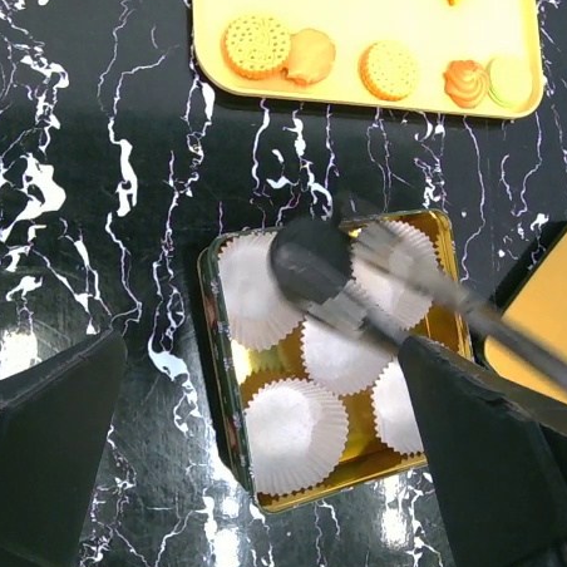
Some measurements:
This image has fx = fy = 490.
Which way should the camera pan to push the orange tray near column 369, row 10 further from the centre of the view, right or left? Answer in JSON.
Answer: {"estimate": "left"}
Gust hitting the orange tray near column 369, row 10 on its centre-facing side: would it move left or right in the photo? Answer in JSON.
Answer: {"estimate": "right"}
